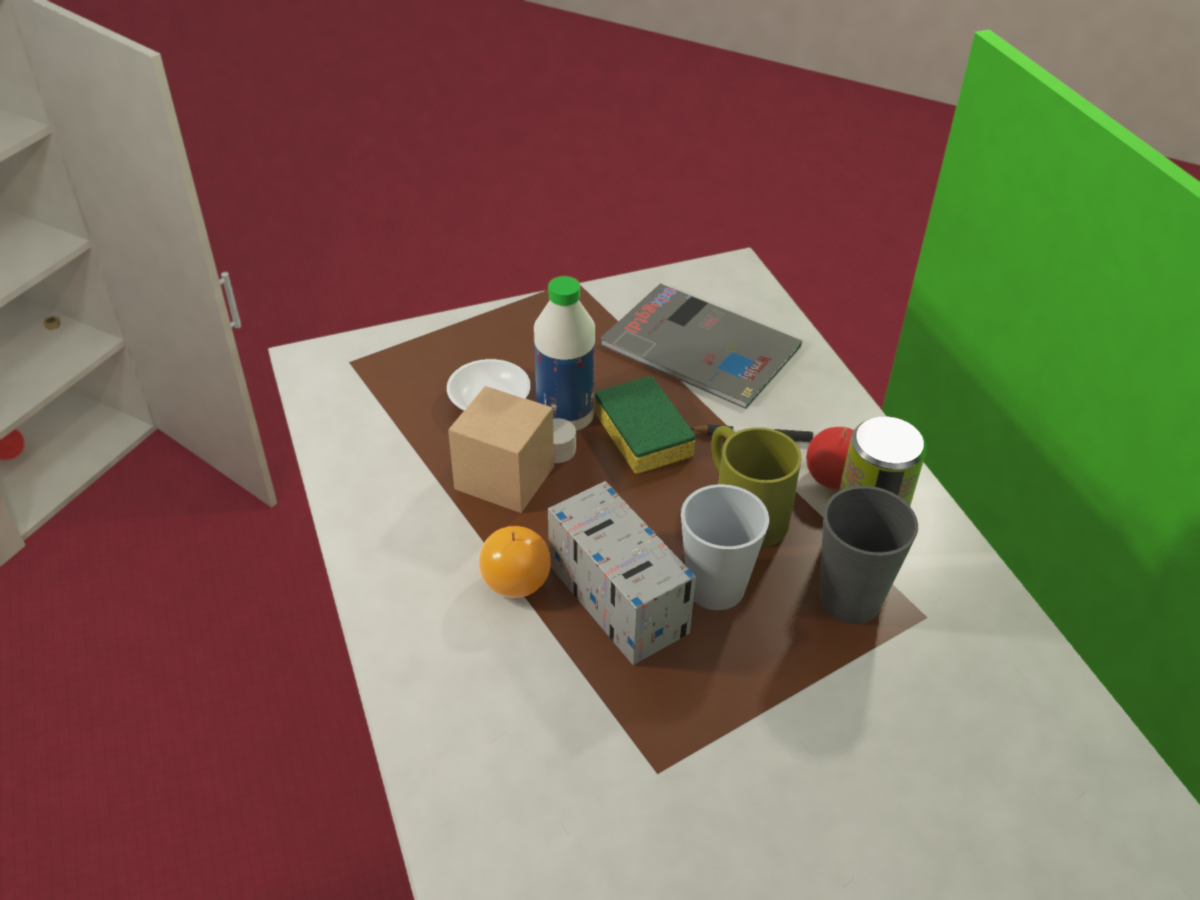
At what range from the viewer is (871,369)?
8.447 ft

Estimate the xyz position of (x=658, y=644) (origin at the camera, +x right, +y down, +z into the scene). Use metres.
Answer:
(0.051, 0.168, 1.007)

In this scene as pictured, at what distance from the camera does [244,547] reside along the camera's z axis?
7.148 feet

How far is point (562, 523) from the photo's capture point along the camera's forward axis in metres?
1.014

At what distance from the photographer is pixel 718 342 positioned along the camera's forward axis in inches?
51.49

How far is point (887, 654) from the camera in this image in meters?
1.016

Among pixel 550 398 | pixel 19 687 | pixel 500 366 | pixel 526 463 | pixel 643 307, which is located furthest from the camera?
pixel 19 687

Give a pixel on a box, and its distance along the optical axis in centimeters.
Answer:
(502,448), 107.8 centimeters

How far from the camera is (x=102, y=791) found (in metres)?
1.816

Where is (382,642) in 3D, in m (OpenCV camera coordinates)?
(-0.190, 0.168, 1.018)

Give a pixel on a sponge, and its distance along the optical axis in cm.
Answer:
(644,424), 118.0 cm

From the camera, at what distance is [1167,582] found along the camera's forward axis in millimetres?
1287

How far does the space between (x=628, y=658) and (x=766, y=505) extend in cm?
18.9

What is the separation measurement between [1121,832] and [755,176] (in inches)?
97.46

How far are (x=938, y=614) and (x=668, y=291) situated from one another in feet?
1.700

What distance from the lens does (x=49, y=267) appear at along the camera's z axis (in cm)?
202.1

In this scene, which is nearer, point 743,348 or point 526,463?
point 526,463

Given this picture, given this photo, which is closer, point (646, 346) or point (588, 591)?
point (588, 591)

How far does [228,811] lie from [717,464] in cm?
109.2
